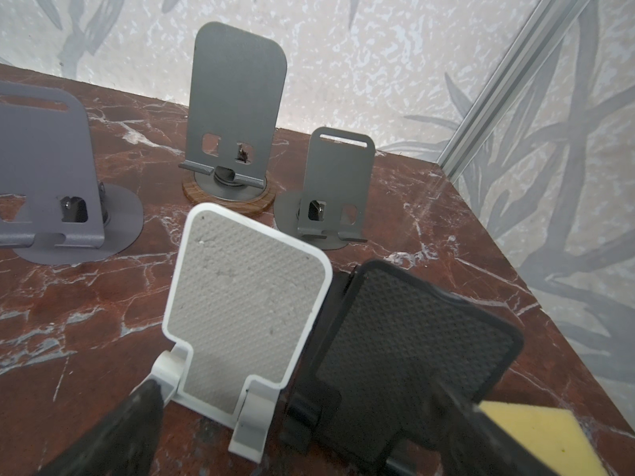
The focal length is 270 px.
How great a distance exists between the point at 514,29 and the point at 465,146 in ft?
0.484

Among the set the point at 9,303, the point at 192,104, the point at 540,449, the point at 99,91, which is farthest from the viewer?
the point at 99,91

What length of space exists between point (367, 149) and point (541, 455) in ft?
0.700

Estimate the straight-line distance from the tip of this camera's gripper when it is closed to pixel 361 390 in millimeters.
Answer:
49

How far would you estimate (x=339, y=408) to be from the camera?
13.3 cm

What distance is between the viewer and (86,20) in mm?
314

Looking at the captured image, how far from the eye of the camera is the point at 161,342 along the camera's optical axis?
0.510ft

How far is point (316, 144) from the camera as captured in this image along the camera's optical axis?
21.3cm

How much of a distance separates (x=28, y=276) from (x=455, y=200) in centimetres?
45.5

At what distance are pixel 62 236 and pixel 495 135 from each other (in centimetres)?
54.3

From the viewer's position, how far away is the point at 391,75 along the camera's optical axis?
1.354 feet

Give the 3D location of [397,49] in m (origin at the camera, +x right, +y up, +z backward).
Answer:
(0.110, 0.248, -0.393)

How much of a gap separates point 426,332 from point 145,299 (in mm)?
168

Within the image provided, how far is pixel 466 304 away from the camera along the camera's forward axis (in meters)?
0.113

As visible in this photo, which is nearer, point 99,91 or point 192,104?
point 192,104

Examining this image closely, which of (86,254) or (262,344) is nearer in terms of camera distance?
(262,344)

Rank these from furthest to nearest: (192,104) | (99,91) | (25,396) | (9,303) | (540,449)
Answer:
1. (99,91)
2. (192,104)
3. (540,449)
4. (9,303)
5. (25,396)

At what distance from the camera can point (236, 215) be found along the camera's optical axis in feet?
0.359

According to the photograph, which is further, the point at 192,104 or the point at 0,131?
the point at 192,104

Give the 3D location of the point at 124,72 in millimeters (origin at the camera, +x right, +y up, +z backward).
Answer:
(-273, 218, -355)

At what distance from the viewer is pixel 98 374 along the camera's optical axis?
135 mm

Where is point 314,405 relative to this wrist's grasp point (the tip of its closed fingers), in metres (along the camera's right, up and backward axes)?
(0.008, -0.030, -0.045)

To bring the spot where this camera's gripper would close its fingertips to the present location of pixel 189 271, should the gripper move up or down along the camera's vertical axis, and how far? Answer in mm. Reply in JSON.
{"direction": "up", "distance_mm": 37}

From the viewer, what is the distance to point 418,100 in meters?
0.443

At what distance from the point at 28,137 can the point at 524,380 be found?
364 mm

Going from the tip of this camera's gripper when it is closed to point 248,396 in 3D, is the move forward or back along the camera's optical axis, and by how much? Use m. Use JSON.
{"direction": "forward", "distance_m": 0.039}

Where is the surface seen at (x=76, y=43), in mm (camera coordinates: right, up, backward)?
(-319, 242, -326)
